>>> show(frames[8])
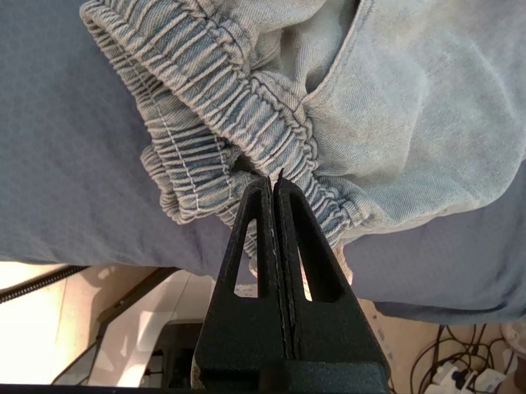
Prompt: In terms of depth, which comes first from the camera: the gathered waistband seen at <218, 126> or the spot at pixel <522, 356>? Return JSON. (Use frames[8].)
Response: {"value": "gathered waistband seen at <218, 126>"}

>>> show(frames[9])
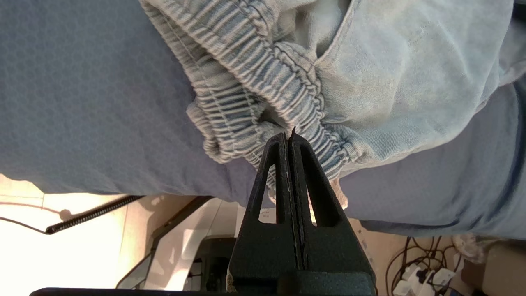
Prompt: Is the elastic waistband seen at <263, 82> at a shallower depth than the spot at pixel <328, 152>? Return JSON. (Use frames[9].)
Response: {"value": true}

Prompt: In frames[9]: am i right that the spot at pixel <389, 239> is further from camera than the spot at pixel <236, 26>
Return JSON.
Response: {"value": true}

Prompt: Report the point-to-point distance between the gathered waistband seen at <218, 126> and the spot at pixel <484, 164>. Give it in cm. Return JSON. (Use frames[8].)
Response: {"value_cm": 22}

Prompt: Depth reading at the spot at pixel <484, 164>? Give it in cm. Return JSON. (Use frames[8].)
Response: {"value_cm": 29}

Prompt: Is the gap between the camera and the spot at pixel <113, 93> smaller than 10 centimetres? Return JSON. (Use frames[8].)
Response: {"value": false}

